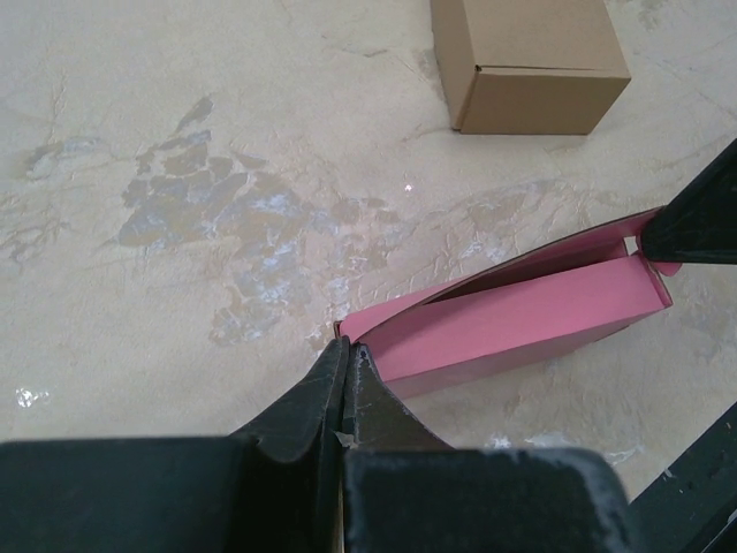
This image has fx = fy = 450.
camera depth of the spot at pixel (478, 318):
16.0 centimeters
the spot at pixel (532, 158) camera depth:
29.4 centimeters
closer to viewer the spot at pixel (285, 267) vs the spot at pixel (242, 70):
the spot at pixel (285, 267)
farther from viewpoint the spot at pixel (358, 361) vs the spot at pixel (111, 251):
the spot at pixel (111, 251)
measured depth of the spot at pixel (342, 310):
24.6 centimeters
